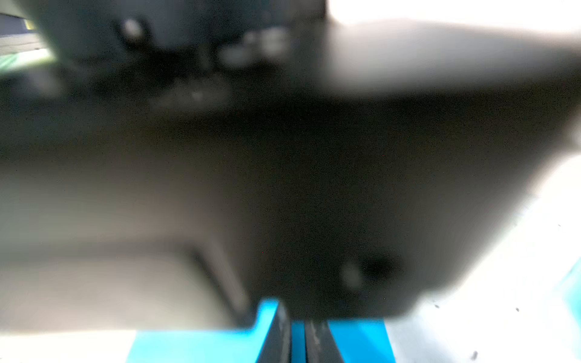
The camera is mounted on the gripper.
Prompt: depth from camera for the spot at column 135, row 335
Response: 9.0 centimeters

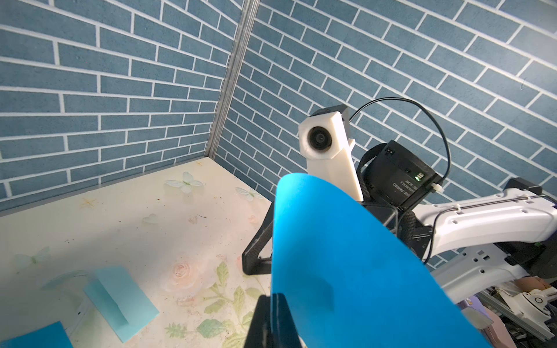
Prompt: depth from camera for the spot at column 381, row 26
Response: 52.2 centimeters

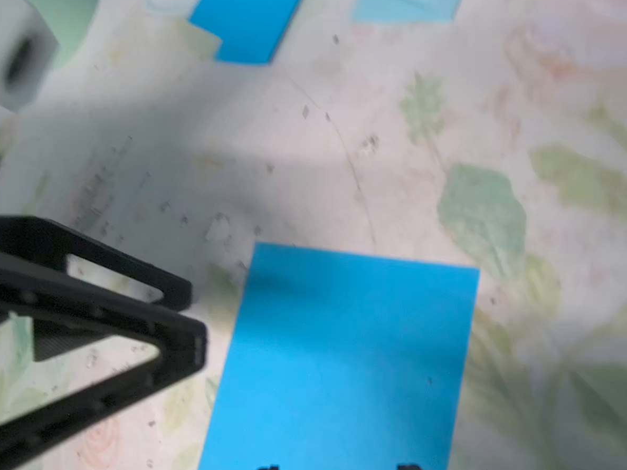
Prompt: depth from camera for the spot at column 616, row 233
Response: 12.7 centimeters

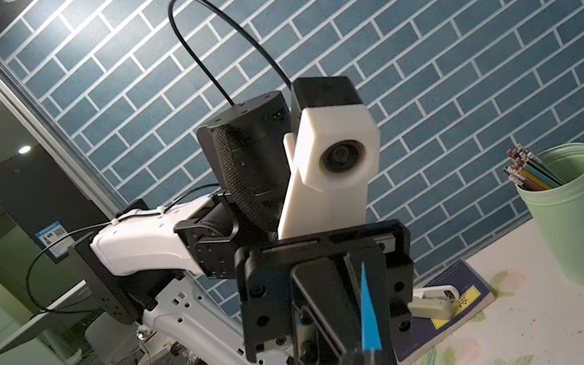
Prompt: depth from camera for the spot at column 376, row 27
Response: 60.5 centimeters

